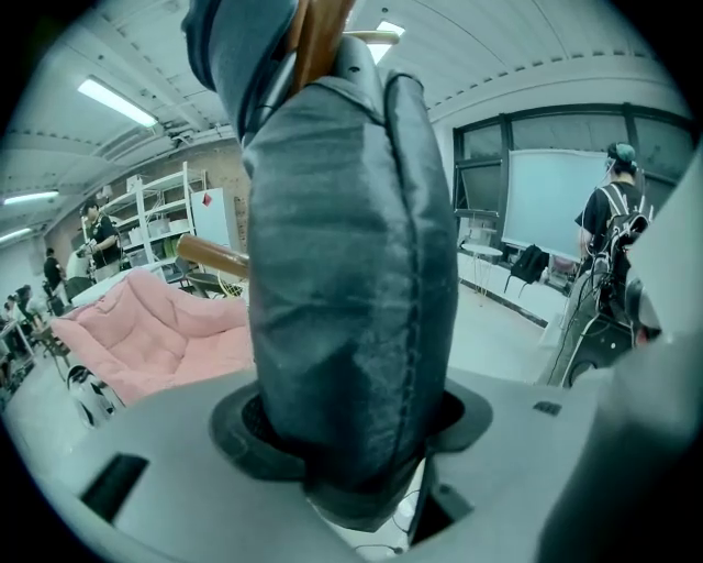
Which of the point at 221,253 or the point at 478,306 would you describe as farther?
the point at 478,306

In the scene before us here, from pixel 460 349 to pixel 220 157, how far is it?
13.097 ft

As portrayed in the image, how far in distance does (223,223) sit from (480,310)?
11.110ft

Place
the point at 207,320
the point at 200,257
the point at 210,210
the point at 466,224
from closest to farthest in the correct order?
the point at 200,257
the point at 207,320
the point at 210,210
the point at 466,224

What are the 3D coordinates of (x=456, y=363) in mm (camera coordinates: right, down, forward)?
(754, 606, 1000)

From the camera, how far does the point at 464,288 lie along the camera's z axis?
6.763ft

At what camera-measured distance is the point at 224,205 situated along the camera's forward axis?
1.81 m

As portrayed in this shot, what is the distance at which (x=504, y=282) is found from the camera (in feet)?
5.38

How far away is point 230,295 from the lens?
77.4 centimetres

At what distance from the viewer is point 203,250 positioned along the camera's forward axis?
0.304ft

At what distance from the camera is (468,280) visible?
82.46 inches

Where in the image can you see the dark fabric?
[346,276]

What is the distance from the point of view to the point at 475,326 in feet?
4.42

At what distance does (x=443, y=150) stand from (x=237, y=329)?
3273 mm

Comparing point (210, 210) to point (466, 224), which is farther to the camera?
point (466, 224)

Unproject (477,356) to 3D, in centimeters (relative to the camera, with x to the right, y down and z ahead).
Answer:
(96.4, 59.6, 102.3)

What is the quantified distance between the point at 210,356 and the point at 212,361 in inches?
1.72

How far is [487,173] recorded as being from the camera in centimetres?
173.7
